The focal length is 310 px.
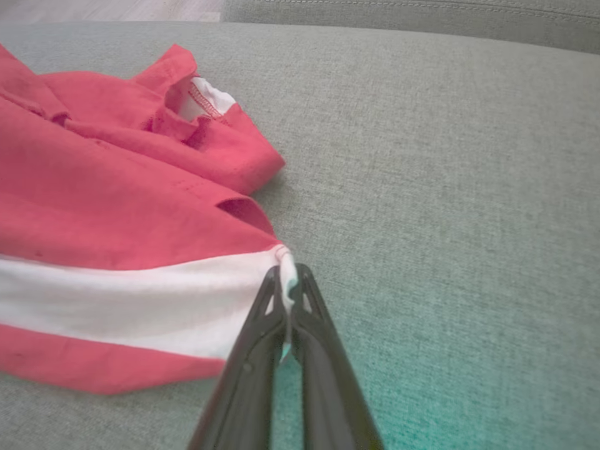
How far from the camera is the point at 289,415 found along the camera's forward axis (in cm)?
9.9

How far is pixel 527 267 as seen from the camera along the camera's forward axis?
124 mm

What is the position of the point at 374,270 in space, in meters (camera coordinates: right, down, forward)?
(0.030, 0.019, 0.126)

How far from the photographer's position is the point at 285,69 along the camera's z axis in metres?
0.210

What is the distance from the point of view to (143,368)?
106mm

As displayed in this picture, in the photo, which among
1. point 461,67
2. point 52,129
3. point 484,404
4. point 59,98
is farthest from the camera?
point 461,67

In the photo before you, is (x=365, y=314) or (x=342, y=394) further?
(x=365, y=314)

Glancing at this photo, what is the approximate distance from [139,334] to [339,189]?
4.16 inches

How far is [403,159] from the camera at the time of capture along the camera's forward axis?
0.157 metres

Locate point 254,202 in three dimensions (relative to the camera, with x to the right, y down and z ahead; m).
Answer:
(-0.020, -0.009, 0.131)

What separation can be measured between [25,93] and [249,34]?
0.549 feet

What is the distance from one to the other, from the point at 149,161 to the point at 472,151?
153 millimetres

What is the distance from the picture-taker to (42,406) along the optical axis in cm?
10.7

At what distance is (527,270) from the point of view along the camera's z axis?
0.404 feet

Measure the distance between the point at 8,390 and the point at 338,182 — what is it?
0.167 metres

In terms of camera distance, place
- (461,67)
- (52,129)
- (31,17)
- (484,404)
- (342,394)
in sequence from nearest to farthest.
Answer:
(342,394) < (484,404) < (52,129) < (461,67) < (31,17)

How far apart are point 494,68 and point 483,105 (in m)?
0.046

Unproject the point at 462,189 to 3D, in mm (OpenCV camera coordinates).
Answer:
(74, -16, 145)

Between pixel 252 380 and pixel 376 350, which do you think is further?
pixel 376 350

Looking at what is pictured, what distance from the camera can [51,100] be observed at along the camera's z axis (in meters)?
0.156

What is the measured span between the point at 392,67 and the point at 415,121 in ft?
0.189

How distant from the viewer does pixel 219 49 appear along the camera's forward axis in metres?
0.238
